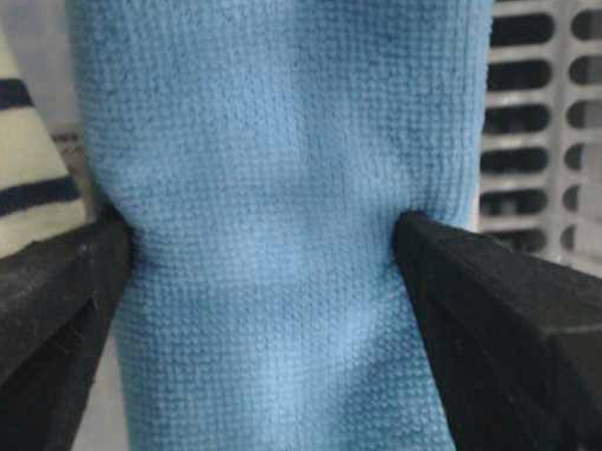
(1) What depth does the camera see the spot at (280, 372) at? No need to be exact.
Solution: Approximately 15 cm.
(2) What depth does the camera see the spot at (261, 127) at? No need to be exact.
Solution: Approximately 15 cm.
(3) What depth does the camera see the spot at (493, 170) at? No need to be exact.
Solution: Approximately 24 cm.
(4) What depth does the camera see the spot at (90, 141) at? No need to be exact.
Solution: Approximately 15 cm.
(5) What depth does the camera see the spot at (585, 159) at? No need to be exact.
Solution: Approximately 24 cm.
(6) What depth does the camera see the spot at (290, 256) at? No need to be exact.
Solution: Approximately 15 cm.
